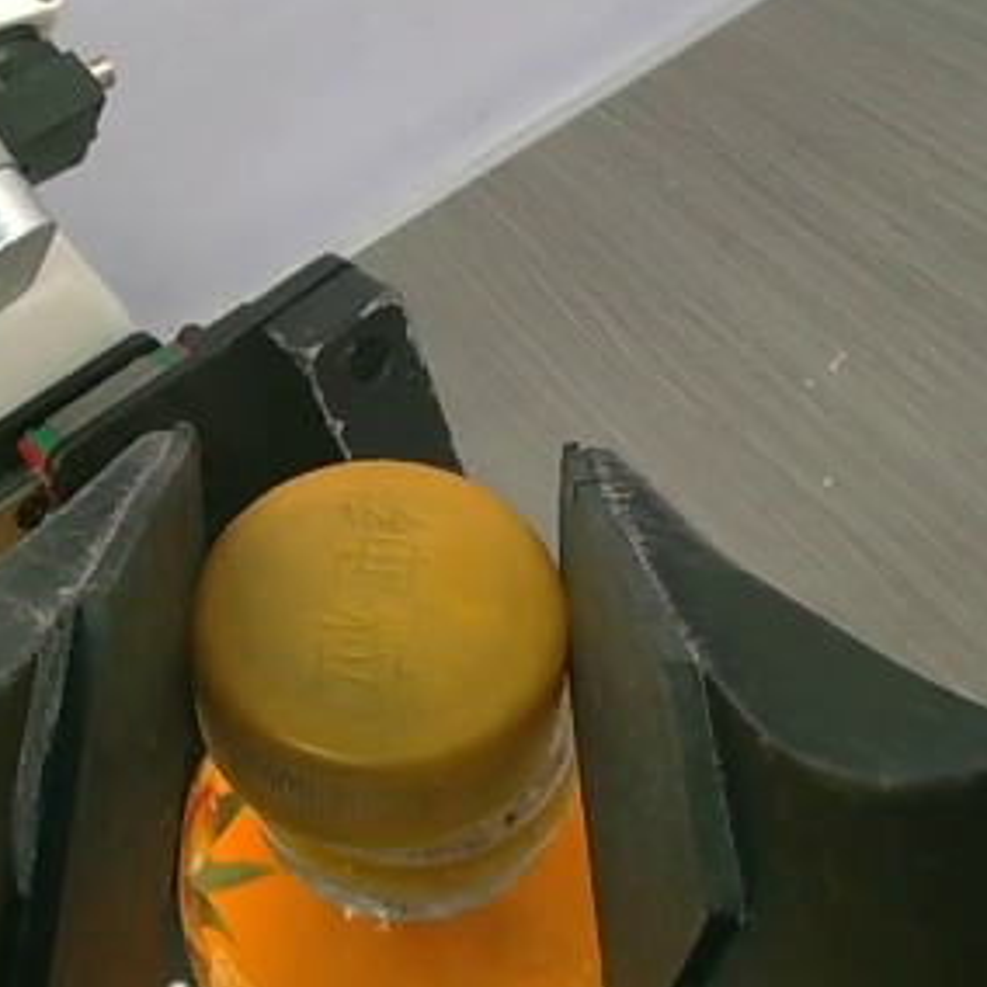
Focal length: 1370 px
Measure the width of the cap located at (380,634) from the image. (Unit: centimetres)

roughly 3.5cm

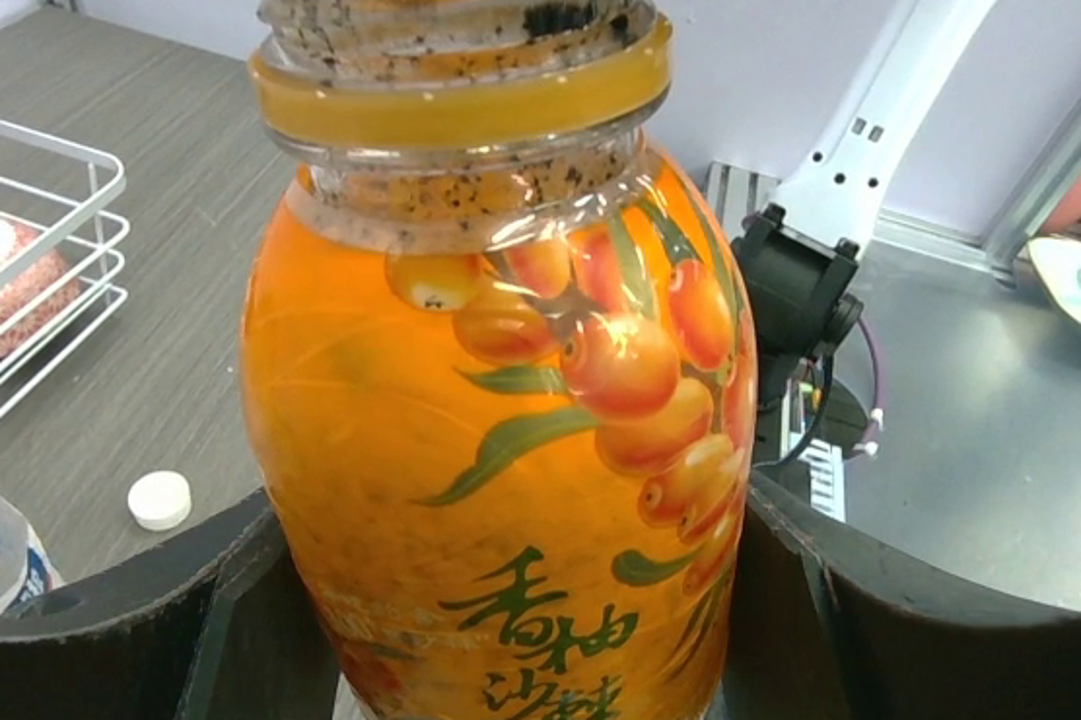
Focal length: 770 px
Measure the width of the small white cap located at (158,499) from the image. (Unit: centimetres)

roughly 3.1cm

